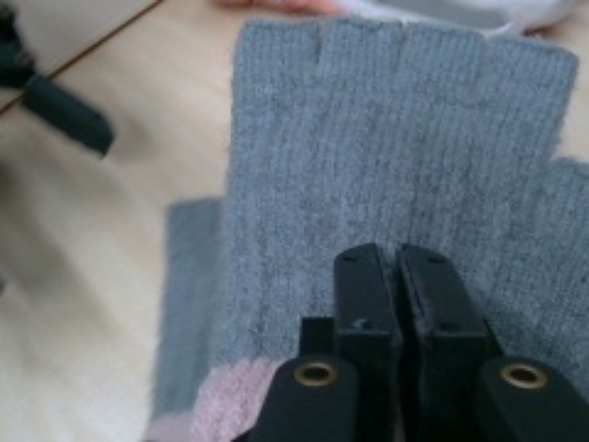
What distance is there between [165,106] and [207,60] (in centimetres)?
3.7

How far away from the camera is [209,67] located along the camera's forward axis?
30.1 centimetres

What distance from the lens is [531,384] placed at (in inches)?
2.47

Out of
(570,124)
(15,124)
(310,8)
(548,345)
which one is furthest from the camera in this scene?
(15,124)

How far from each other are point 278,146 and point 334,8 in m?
0.17

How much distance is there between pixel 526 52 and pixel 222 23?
0.23m

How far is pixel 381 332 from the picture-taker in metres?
0.07

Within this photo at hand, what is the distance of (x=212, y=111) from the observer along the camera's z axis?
28.0 cm

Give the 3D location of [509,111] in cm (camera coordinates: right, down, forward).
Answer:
(4.7, -2.4, 11.3)

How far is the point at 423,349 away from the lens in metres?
0.07

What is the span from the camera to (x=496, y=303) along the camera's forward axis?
0.339 feet

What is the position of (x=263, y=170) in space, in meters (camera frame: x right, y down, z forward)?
(-0.007, -0.012, 0.127)

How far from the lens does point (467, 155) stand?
113 millimetres

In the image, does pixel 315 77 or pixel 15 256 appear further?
pixel 15 256

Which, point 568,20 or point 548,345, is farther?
point 568,20

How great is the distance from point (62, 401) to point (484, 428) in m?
0.19

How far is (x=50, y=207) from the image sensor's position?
10.67 inches
